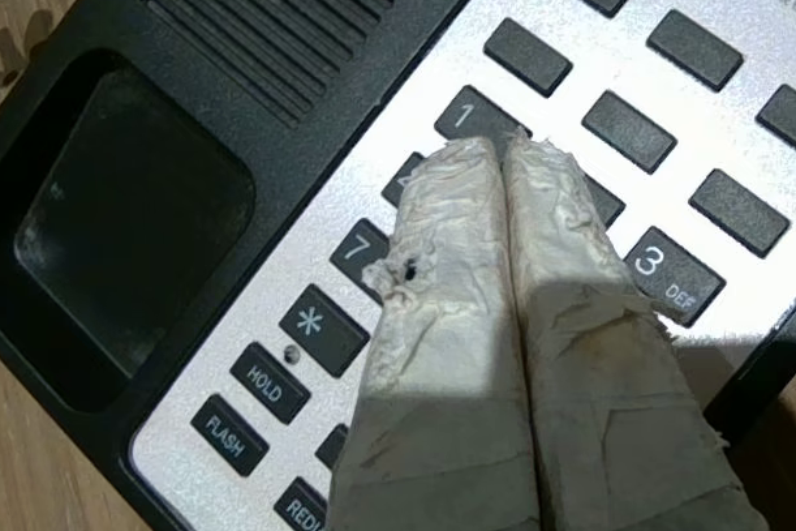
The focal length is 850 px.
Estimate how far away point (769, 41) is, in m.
0.138
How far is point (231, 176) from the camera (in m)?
0.166
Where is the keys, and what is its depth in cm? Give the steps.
Position in the image: (633, 133)
Edges: (592, 105), (664, 158)
Span in the image = √((664 − 592)² + (158 − 105)²) = 89 px
True span ≈ 1.5 cm
Depth = focal length × true span / span in the image = 850 × 1.5 / 89 = 14.3 cm
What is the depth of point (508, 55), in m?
0.146
